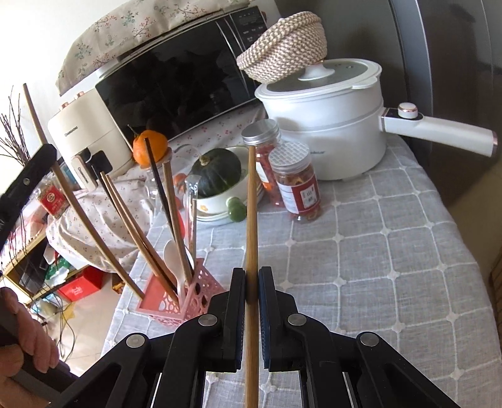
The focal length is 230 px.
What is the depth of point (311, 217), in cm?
36.1
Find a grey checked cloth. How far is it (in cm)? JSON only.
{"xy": [386, 264], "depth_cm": 26.0}
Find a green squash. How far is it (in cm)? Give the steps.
Pixel: (218, 169)
Edge pixels: (201, 177), (240, 161)
Apparent size = sqrt((240 - 201)^2 + (177 - 161)^2) = 42 px
Real size: about 7.7 cm
Depth = focal length * real size / apparent size = 230 * 7.7 / 42 = 42.2 cm
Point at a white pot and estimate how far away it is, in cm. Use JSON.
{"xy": [328, 106], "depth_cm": 29.6}
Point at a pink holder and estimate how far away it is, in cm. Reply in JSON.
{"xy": [157, 305], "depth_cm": 25.5}
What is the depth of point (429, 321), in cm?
17.9
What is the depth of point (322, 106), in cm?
29.8
